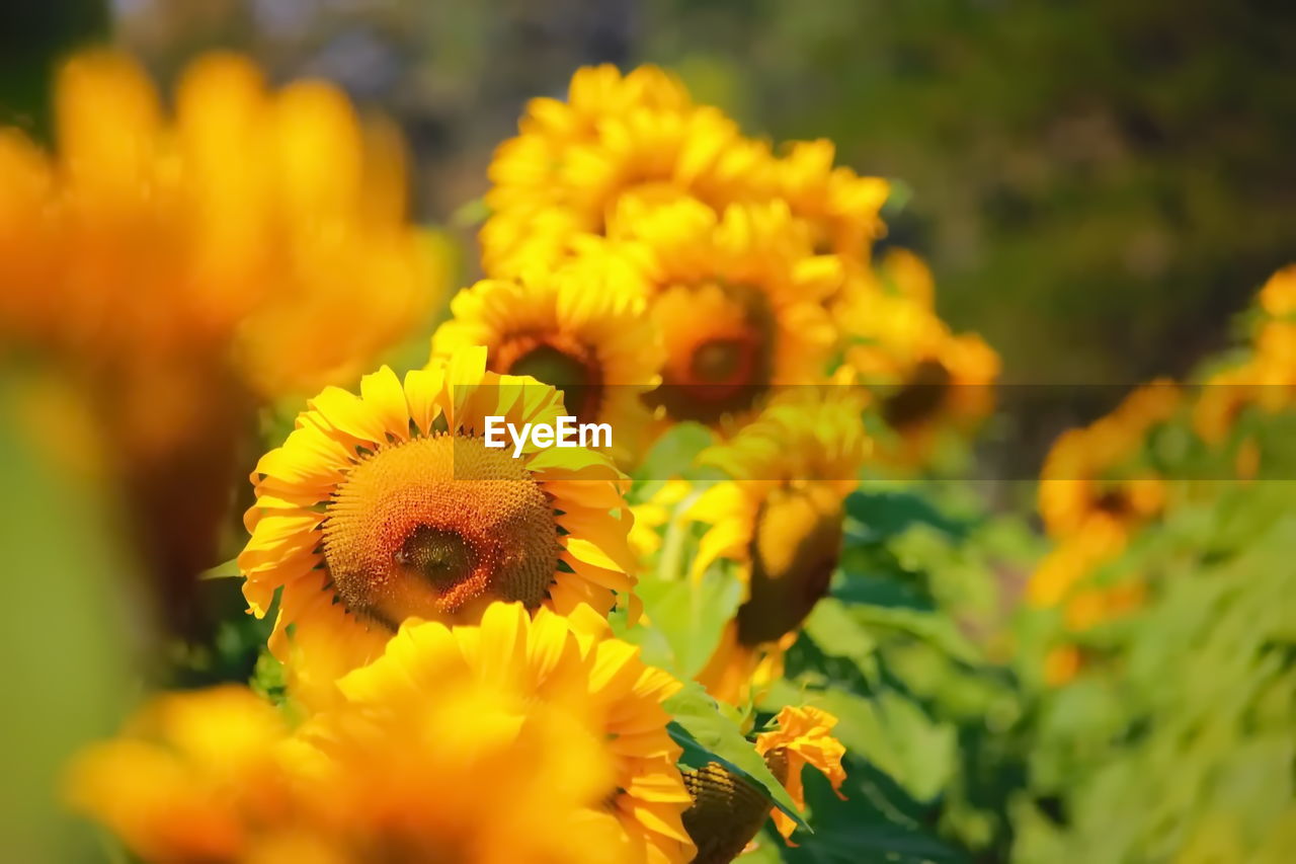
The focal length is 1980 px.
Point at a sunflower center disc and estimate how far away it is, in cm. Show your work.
Location: (438, 531)
Opposite edges: (324, 539), (555, 526)
Apparent span = √((555 − 324)² + (539 − 526)²) = 231 px
Real span ≈ 9.5 cm
Depth = focal length × real span ÷ apparent span = 1980 × 9.5 ÷ 231 = 81.4 cm
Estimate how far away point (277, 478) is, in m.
0.80
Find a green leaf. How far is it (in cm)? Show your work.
Location: (722, 744)
Opposite edges: (671, 697), (810, 830)
Apparent span = √((810 − 671)² + (830 − 697)²) = 192 px
Real span ≈ 7.9 cm
Depth = focal length × real span ÷ apparent span = 1980 × 7.9 ÷ 192 = 81.5 cm
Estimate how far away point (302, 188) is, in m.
0.58
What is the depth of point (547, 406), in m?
0.85
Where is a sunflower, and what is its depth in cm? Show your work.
Location: (425, 516)
Opposite edges: (239, 558), (620, 476)
Apparent span = √((620 − 239)² + (558 − 476)²) = 390 px
Real span ≈ 16.1 cm
Depth = focal length × real span ÷ apparent span = 1980 × 16.1 ÷ 390 = 81.7 cm
